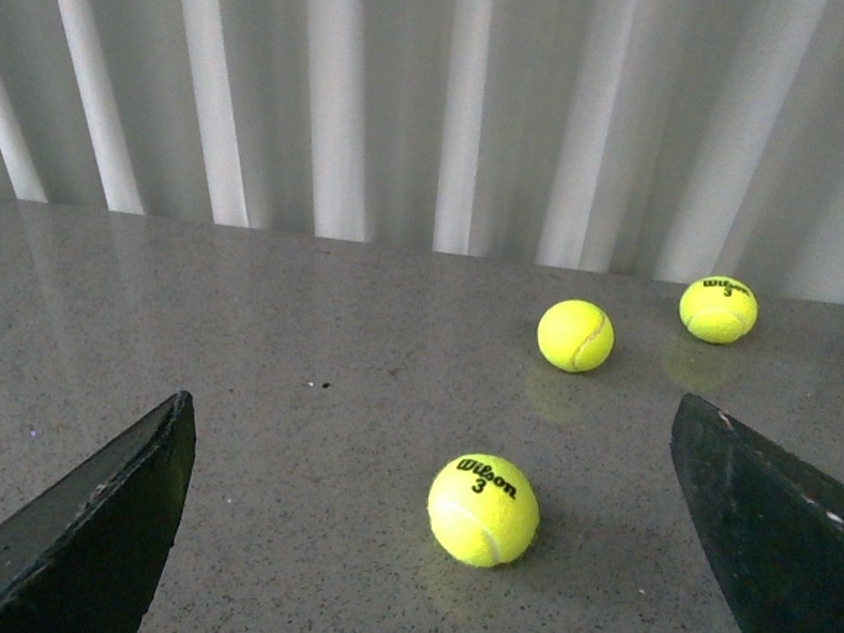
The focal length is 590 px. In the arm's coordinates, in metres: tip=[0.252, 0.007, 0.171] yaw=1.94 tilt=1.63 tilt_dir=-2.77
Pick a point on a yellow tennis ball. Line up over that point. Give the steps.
Yellow tennis ball: at (481, 499)
Where the gripper would land: below the image
Offset right in the image: about 0.060 m
Offset up in the image: about 0.174 m
Image right, in the arm's axes = (cos(yaw), sin(yaw)) = (cos(1.94), sin(1.94)) = (-0.361, 0.933)
Image up, in the arm's axes = (-sin(yaw), cos(yaw)) = (-0.933, -0.361)
Move = offset right * image right + offset up * image up = 0.060 * (-0.361, 0.933) + 0.174 * (-0.933, -0.361) = (-0.184, -0.007) m
New position = tip + move = (0.252, 0.007) + (-0.184, -0.007) = (0.068, 0.000) m
Distance to move = sqrt((-0.184)^2 + (-0.007)^2) = 0.184 m
Lined up before the move (within 0.02 m)? 0.184 >= 0.02, so no
